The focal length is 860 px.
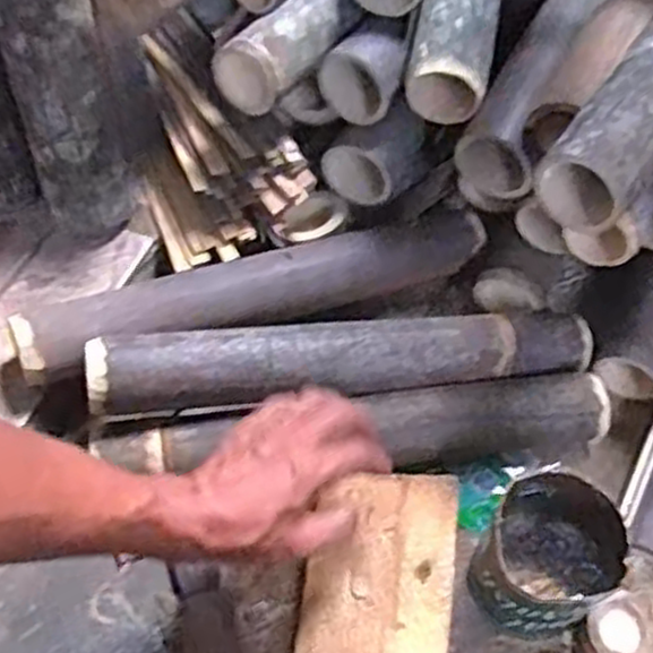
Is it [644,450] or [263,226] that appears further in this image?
[263,226]

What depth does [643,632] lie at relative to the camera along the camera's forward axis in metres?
0.665

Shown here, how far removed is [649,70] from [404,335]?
28.8 cm

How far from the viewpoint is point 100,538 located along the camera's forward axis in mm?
496

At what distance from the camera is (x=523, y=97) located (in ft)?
2.457

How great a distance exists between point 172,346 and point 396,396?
187 millimetres

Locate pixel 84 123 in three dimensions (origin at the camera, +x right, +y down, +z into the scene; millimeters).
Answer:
(-196, -167, 738)

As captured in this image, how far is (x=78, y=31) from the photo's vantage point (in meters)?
0.686

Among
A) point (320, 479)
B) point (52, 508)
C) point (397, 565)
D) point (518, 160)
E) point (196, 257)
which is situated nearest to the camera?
point (52, 508)

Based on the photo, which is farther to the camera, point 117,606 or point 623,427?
point 623,427

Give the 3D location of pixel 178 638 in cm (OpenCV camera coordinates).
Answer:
(-11.2, 24.1, 68.9)

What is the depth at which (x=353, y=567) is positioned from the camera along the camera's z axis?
67.6cm

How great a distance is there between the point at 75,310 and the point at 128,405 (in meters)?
0.097

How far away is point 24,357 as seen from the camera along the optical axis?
2.333 feet

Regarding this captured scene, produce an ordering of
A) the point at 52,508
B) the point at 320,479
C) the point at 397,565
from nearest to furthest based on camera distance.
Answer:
1. the point at 52,508
2. the point at 320,479
3. the point at 397,565

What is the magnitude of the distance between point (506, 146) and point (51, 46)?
374 millimetres

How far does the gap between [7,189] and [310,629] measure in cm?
46.4

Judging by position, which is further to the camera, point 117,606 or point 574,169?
point 117,606

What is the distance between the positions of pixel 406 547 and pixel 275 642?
127 mm

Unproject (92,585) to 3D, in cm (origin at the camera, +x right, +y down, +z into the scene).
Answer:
(-18.3, 20.6, 71.8)

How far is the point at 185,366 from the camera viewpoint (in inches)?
27.10

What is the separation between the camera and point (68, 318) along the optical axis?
0.723 m

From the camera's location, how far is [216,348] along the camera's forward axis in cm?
69.4
